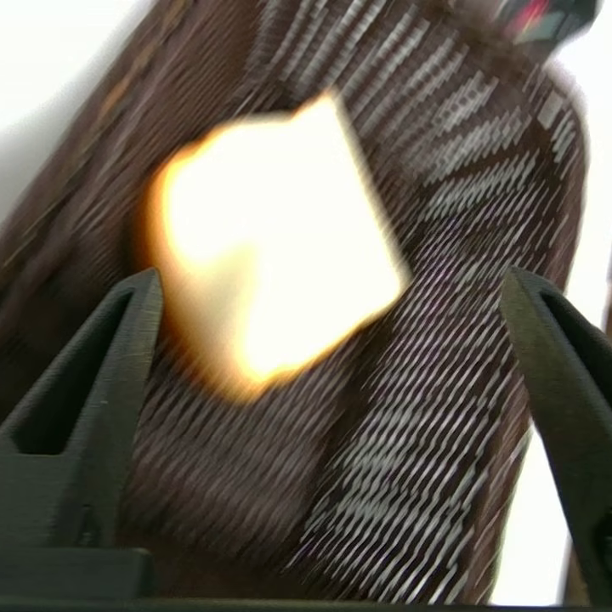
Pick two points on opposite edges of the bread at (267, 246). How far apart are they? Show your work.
Actual size ≈ 11.1 cm
Edge pixels: (218, 125), (314, 362)
Size in pixels = sqrt((314 - 218)^2 + (362 - 125)^2) = 256 px
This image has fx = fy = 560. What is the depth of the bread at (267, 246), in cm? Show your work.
Depth = focal length * actual size / size in pixels = 560 * 11.1 / 256 = 24.3 cm
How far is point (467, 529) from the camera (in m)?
0.215
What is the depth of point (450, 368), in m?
0.269
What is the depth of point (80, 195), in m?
0.169
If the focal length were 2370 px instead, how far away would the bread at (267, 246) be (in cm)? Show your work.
Depth = focal length * actual size / size in pixels = 2370 * 11.1 / 256 = 102.8 cm
